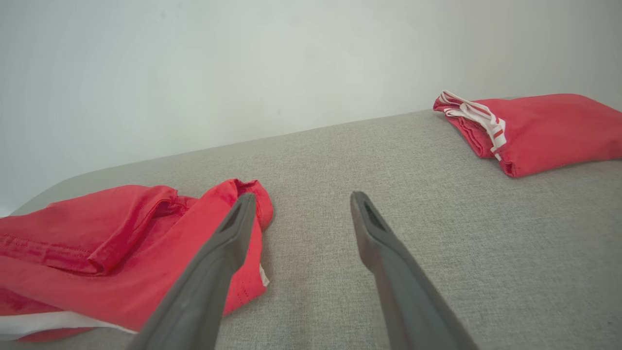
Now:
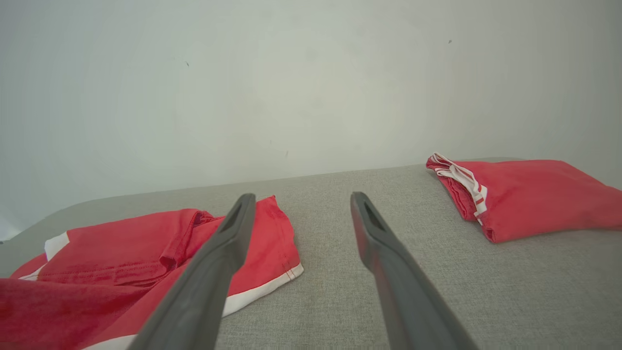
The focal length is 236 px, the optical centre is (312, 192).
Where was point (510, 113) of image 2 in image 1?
[521, 50]
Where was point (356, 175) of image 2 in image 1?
[357, 124]
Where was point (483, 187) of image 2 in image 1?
[501, 120]
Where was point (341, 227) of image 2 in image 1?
[345, 174]
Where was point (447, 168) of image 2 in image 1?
[457, 107]
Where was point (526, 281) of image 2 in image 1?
[552, 214]
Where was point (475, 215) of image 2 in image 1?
[492, 150]
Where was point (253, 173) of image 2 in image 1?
[246, 134]
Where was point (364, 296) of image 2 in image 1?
hidden
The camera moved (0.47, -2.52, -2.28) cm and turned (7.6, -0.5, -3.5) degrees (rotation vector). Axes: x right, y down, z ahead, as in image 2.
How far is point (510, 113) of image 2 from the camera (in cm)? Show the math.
Match in image 1: (521, 50)
Lens distortion: too large to triangulate
Depth ~ 51.2 cm
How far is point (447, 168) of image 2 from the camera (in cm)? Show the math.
Match in image 1: (457, 107)
Lens distortion: small
Without the rotation = (457, 107) rotated by (-7.6, 0.5, 3.5) degrees = (459, 149)
Shift in y = 149 - 168 = -19 px
Pixels from centre = 149 - 192 = -43 px
Depth = (focal length * move down - pixels from centre * move ahead) / shift = (236 * (-2.52) - (-43) * (-2.28)) / (-19) = (-594.72 - 98.04) / (-19) = -692.76 / (-19) = 36.5 cm
